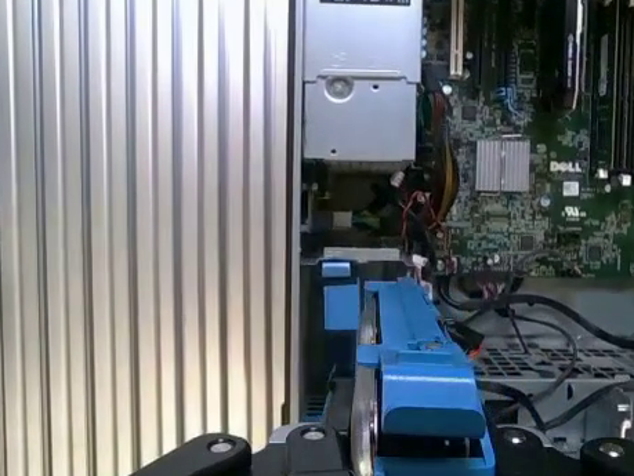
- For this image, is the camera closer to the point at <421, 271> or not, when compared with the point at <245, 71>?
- Yes
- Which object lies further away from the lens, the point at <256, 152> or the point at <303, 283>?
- The point at <256, 152>
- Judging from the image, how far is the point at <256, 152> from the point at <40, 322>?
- Roughly 0.252 metres
